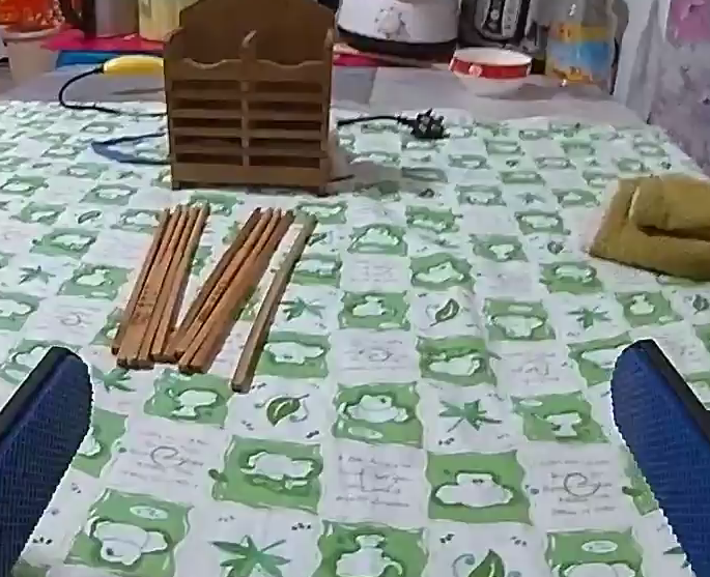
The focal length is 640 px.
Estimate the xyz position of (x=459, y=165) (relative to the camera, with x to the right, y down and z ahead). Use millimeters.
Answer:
(106, -123, 627)

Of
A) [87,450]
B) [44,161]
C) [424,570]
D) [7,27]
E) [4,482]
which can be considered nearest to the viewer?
[4,482]

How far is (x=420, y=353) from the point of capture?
361mm

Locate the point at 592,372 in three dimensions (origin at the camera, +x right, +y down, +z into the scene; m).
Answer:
(0.134, 0.051, 0.345)

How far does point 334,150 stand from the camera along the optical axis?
2.078 feet

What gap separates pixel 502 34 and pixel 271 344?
0.88 meters

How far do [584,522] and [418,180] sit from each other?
1.278 feet

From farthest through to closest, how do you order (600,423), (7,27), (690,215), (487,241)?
(7,27) > (487,241) > (690,215) > (600,423)

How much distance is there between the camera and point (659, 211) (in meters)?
0.43

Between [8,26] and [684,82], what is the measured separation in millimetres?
2193

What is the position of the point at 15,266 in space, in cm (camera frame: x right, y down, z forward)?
(-24.2, -0.7, 41.1)

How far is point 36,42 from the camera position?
6.268ft

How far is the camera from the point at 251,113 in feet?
1.71

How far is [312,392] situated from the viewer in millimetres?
330

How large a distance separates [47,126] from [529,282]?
0.59 m

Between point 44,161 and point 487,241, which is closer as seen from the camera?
point 487,241

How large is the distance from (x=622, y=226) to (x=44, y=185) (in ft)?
1.64

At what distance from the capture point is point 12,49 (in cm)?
192.7

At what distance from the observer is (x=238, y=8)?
0.53 metres

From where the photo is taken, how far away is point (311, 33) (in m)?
0.54

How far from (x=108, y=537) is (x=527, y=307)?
0.29 m

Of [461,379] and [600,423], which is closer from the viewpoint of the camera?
[600,423]

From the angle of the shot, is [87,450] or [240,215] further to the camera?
[240,215]
